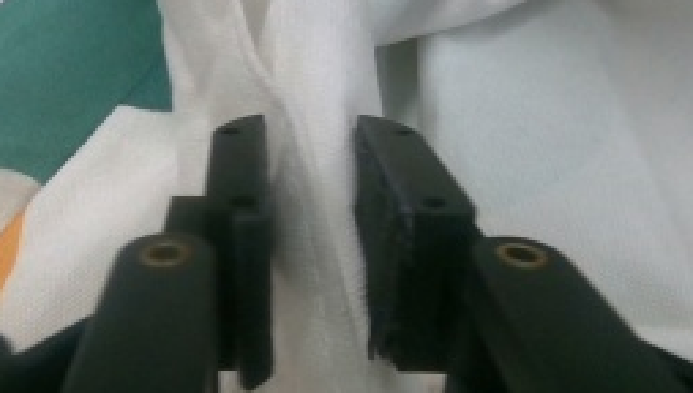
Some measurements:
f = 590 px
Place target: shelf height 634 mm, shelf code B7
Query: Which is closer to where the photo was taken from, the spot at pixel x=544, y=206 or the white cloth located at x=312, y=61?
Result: Measured from the camera, the closer of the spot at pixel x=544, y=206 and the white cloth located at x=312, y=61 is the white cloth located at x=312, y=61.
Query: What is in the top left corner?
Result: It is a dark green area that looks like fabric.
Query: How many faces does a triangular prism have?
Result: A triangular prism has five faces.
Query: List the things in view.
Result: Black gripper fingers, white fabric, green and orange areas
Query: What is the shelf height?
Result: 634 mm
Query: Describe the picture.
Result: A close-up shows two black gripper fingers around a fold of pale fabric, with green and orange areas at the left.
